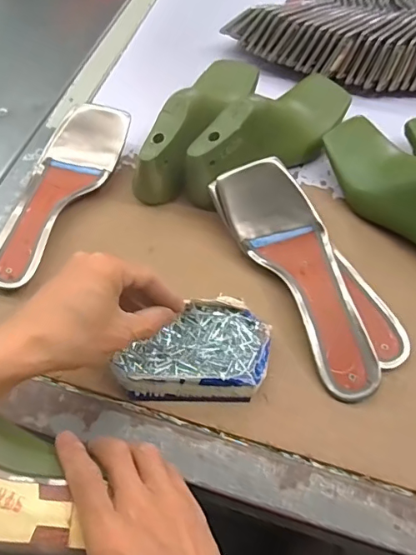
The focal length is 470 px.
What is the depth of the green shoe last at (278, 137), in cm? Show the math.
Endpoints: (184, 174), (350, 96)
True span ≈ 20.1 cm
Span in pixels = sqrt((350 - 184)^2 + (174 - 96)^2) = 183 px
Depth = focal length * true span / span in pixels = 470 * 20.1 / 183 = 51.6 cm
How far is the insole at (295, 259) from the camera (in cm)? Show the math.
Endpoints: (236, 167), (373, 393)
True span ≈ 24.1 cm
Span in pixels = sqrt((373 - 236)^2 + (393 - 167)^2) = 264 px
Depth = focal length * true span / span in pixels = 470 * 24.1 / 264 = 42.9 cm
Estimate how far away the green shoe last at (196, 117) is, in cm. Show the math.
Endpoints: (238, 60), (136, 198)
True span ≈ 19.7 cm
Span in pixels = sqrt((238 - 136)^2 + (198 - 60)^2) = 172 px
Depth = focal length * true span / span in pixels = 470 * 19.7 / 172 = 53.8 cm
